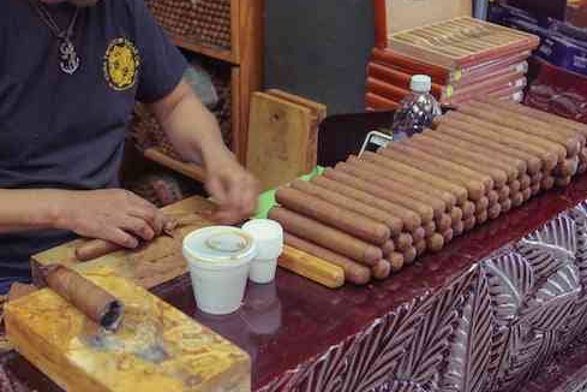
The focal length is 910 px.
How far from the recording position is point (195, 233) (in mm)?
1358

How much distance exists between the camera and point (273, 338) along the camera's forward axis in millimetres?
1280

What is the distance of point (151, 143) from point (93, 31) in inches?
70.7

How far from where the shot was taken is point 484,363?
5.05ft

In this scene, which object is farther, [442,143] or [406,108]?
[406,108]

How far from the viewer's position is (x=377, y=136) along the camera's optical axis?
2196 millimetres

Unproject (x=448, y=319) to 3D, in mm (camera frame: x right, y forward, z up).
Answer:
(233, 1421, -187)

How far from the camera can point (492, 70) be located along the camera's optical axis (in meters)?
2.76

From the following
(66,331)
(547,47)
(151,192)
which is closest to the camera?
(66,331)

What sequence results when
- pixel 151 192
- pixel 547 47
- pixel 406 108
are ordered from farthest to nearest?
pixel 151 192 → pixel 547 47 → pixel 406 108

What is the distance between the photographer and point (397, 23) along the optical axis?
2.82 m

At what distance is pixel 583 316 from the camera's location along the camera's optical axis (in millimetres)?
1793

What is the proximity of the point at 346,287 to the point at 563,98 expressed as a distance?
182 centimetres

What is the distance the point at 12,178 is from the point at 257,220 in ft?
2.60

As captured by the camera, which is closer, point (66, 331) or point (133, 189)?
point (66, 331)

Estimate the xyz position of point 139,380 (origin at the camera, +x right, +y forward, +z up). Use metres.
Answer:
(-0.18, 1.07, -0.22)

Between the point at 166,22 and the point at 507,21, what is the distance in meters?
1.29

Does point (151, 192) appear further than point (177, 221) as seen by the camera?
Yes

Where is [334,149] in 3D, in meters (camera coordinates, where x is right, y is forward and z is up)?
(0.10, 2.37, 0.12)

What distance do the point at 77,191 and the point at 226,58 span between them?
5.28 ft

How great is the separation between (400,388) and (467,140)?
0.57 meters

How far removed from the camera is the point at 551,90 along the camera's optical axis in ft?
9.92

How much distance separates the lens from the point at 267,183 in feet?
11.1
